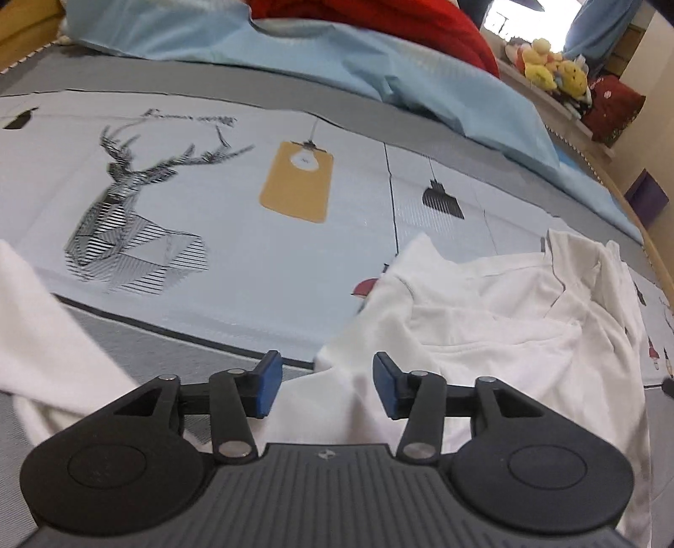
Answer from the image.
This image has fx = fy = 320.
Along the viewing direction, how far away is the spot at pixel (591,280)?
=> 33.2 centimeters
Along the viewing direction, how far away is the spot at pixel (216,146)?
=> 28.2 centimeters
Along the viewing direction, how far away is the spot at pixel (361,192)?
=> 30.1 centimeters
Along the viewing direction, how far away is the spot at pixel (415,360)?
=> 18.4 centimeters
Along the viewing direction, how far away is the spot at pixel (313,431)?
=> 15.6 centimeters
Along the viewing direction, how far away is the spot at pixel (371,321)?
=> 19.4 centimeters
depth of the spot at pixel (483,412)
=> 7.3 centimeters
